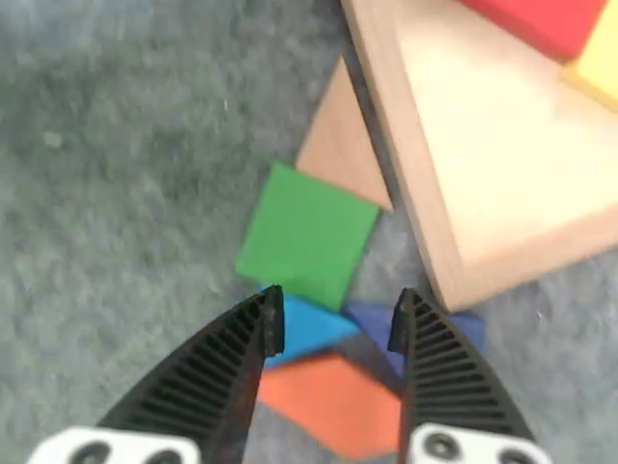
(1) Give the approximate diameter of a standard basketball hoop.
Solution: About 46 centimetres (18 inches)
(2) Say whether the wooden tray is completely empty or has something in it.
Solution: The wooden tray has something in it.
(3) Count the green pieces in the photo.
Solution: One green piece
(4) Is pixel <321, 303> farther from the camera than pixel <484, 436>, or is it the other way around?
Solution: pixel <321, 303>
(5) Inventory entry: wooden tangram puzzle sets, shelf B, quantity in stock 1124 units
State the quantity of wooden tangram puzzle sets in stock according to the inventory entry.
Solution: There are 1124 units in stock.
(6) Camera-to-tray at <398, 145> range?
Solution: ~0.139 m
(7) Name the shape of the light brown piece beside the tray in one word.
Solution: Triangle
